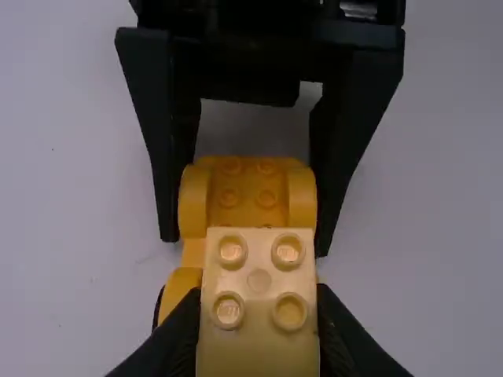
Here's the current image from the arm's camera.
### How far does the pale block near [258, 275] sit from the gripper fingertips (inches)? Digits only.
0.6

